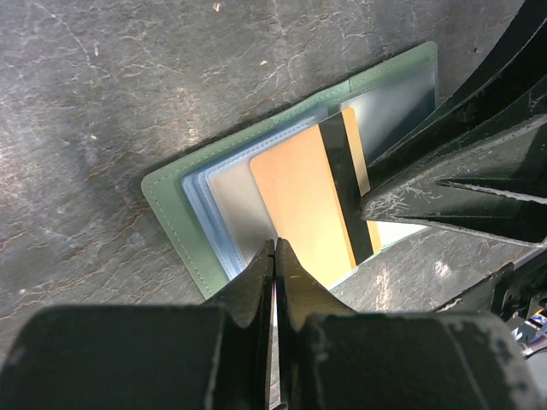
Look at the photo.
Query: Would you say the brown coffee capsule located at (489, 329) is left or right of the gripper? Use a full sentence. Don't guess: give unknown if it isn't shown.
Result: unknown
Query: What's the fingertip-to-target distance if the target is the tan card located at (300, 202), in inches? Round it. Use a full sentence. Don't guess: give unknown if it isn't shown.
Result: From the end effector fingertips to the tan card located at (300, 202) it is 1 inch.
